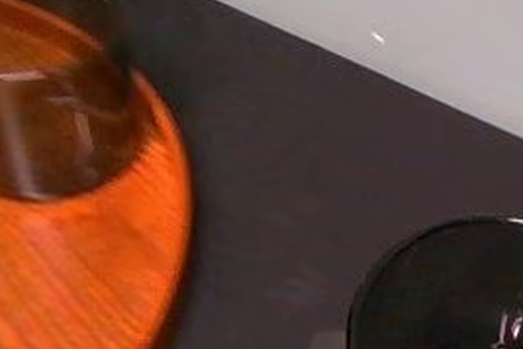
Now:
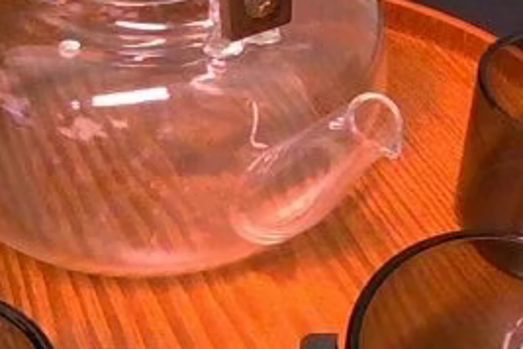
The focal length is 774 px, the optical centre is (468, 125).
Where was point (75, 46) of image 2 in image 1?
out of view
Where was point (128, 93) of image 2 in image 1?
out of view
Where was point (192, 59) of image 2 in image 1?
out of view
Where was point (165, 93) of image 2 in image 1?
out of view
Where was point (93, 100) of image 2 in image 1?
out of view
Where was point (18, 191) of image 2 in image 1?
out of view
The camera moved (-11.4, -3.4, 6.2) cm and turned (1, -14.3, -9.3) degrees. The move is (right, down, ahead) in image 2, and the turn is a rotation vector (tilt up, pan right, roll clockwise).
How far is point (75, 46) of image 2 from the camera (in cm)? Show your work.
Match in image 1: out of view, so can't triangulate
Estimated depth: about 19.9 cm
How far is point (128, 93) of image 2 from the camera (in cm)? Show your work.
Match in image 1: out of view, so can't triangulate
Estimated depth: about 20.0 cm
